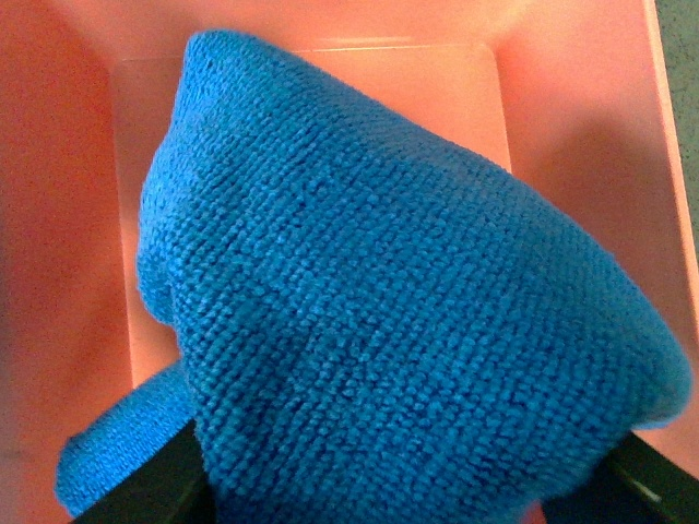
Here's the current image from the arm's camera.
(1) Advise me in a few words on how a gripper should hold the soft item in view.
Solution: Pinch a fold firmly and lift slowly.
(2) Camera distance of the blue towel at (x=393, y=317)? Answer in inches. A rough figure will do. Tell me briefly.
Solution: Depth: 3 inches.
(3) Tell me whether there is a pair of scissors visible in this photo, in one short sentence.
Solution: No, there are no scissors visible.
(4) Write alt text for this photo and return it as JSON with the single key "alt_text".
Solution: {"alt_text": "A textured blue cloth held above an orange-pink plastic bin, with dark gripper parts at the bottom edge."}
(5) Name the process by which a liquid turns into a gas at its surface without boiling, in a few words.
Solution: Evaporation.
